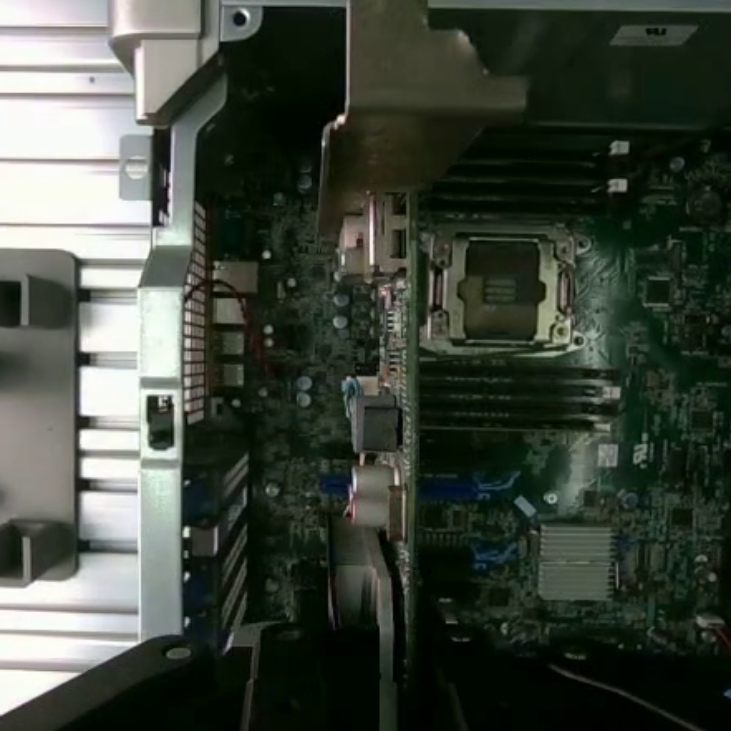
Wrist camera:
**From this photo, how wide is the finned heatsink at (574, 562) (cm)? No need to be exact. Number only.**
4

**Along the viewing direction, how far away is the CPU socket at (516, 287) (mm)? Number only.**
375

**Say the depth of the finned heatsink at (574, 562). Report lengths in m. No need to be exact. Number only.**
0.38

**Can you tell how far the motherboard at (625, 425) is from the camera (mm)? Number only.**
382

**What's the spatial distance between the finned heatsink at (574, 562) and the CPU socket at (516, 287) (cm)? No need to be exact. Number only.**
16

